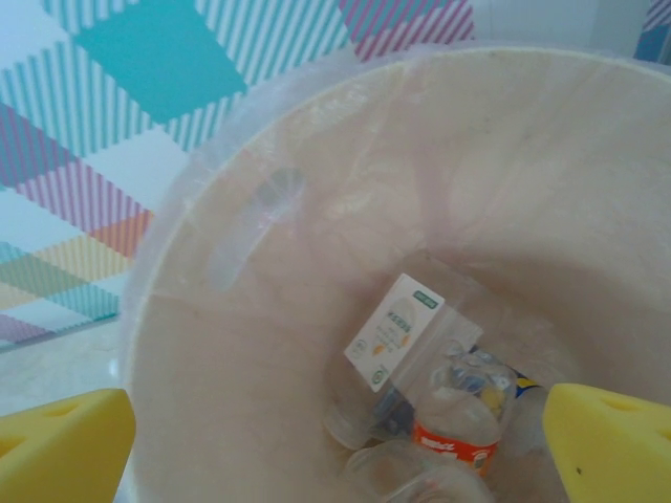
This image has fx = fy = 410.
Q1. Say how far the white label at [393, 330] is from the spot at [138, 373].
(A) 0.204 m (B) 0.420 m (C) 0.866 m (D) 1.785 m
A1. (A) 0.204 m

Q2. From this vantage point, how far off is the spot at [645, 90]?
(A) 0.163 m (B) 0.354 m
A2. (A) 0.163 m

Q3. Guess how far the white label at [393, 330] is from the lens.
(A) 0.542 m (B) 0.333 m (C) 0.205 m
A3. (B) 0.333 m

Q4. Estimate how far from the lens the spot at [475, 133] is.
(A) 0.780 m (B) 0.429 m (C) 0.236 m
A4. (C) 0.236 m

